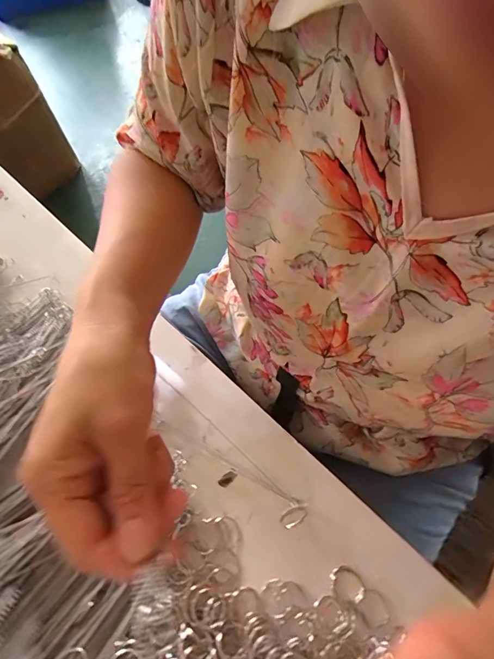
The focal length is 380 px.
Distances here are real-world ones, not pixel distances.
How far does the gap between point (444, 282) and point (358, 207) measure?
0.196ft

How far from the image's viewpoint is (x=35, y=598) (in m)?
0.28

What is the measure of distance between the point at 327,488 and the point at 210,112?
30.6 cm

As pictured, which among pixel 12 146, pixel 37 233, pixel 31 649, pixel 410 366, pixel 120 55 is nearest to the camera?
pixel 410 366

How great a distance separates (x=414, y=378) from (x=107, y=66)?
2.41m

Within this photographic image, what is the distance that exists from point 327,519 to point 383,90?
1.014 ft

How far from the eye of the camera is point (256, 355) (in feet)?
1.19

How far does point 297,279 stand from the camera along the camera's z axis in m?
0.24

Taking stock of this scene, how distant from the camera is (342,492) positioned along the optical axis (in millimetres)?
336

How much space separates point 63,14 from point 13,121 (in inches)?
41.51

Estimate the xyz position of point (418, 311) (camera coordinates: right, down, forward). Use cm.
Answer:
(9.6, -1.0, 21.5)

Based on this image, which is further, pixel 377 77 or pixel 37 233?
pixel 37 233

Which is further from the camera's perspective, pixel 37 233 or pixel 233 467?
pixel 37 233

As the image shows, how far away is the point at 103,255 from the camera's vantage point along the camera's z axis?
233 mm

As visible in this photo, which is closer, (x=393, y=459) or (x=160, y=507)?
(x=160, y=507)

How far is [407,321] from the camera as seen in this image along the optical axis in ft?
0.73

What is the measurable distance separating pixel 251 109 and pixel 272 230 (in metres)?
0.07

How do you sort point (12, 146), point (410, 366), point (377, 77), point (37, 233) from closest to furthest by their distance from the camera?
point (377, 77) → point (410, 366) → point (37, 233) → point (12, 146)

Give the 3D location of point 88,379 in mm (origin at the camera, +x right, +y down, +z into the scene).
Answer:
(-72, 23, 175)

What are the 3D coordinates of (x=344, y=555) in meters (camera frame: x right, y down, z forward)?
(0.080, 0.185, 0.313)

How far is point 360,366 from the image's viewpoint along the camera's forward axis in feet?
0.83

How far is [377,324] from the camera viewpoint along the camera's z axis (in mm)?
230

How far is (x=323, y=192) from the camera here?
0.20 m
